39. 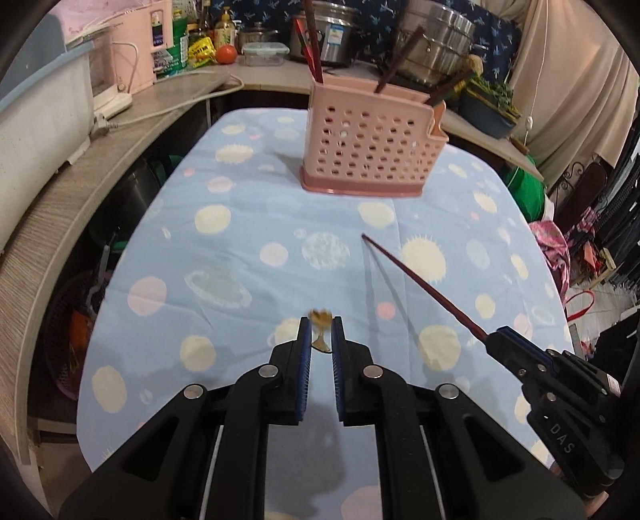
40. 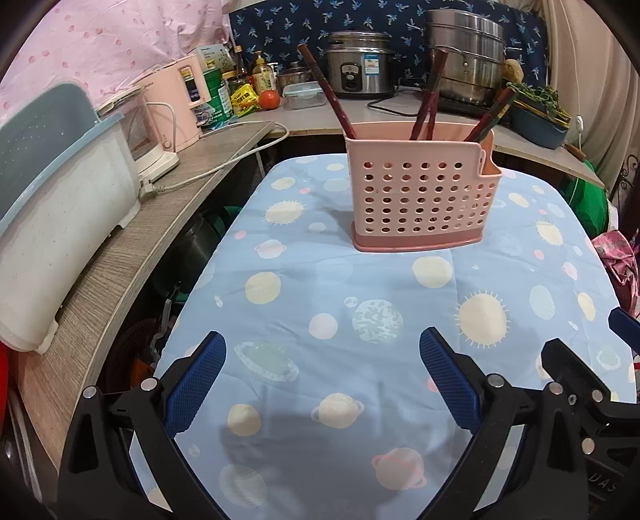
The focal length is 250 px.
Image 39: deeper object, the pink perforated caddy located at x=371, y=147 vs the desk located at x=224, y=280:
The pink perforated caddy.
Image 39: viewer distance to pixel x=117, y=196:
37 centimeters.
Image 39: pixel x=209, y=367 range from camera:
18 centimeters.
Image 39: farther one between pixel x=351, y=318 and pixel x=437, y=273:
Pixel x=437, y=273.
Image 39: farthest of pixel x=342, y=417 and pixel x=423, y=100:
Pixel x=423, y=100.
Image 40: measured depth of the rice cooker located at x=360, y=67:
61 centimeters.
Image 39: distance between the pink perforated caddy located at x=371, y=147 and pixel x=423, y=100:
12 centimeters.
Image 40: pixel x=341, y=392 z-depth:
20 centimeters.
